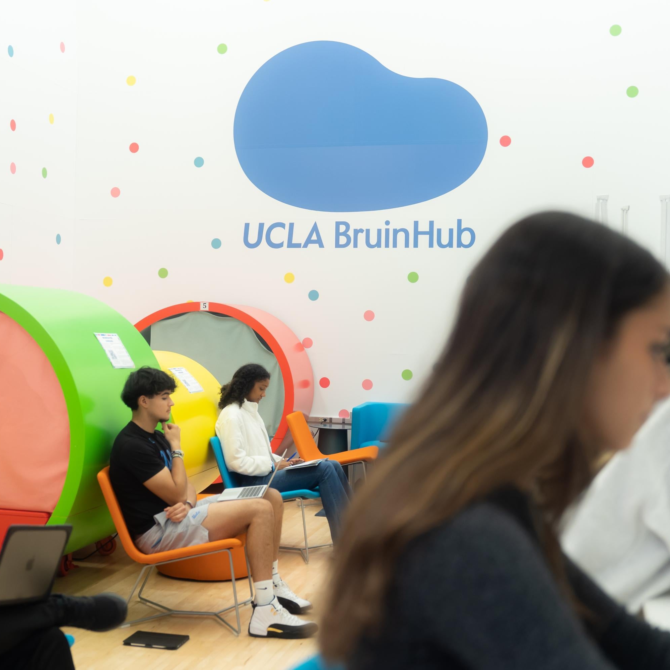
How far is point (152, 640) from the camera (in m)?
3.46
